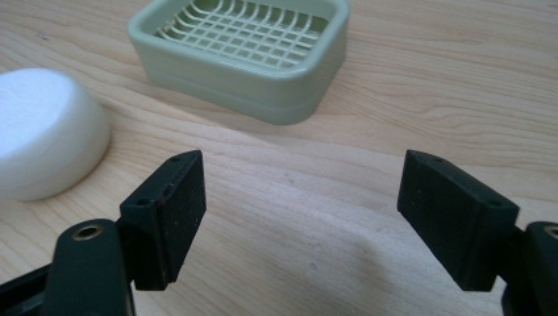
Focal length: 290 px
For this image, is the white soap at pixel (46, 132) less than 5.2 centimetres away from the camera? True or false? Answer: False.
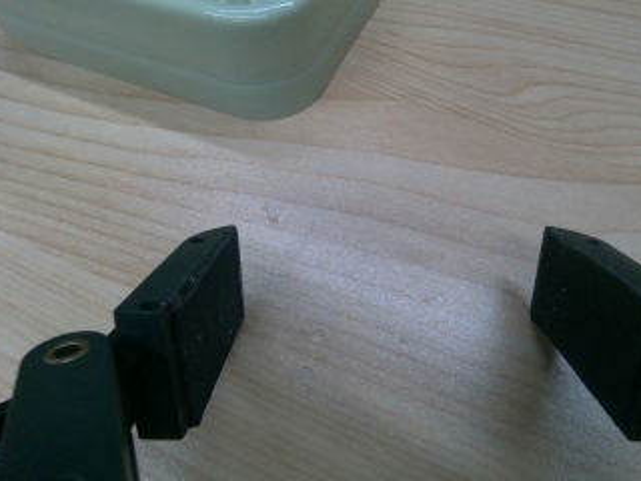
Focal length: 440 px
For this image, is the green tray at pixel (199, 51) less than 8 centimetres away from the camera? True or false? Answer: False.
